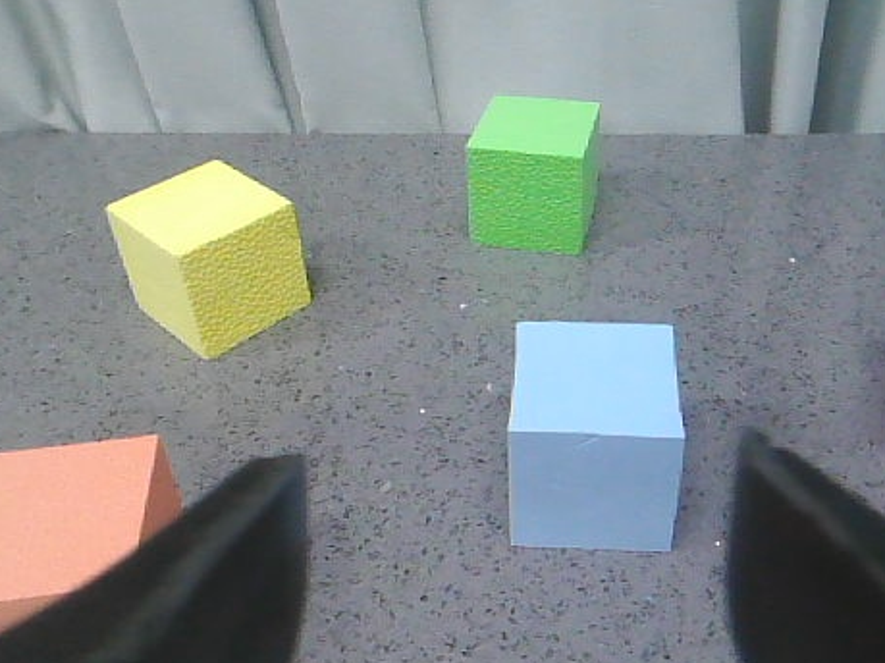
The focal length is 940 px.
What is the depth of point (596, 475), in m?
0.327
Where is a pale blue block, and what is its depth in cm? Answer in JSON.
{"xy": [594, 432], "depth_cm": 31.6}
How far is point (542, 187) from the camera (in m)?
0.481
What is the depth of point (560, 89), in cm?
60.5
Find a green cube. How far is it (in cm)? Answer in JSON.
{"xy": [535, 153], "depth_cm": 47.0}
